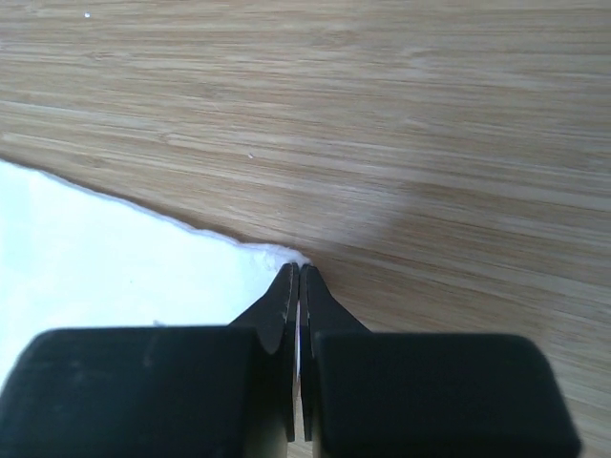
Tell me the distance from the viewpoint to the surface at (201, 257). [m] ~0.174 m.
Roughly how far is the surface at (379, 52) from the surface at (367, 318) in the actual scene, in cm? ~10.0 cm.
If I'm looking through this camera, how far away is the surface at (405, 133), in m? ~0.135 m.
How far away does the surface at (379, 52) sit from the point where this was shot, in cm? ~13.5 cm.
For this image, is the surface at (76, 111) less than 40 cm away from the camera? Yep.
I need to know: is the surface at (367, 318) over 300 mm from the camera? Nope.
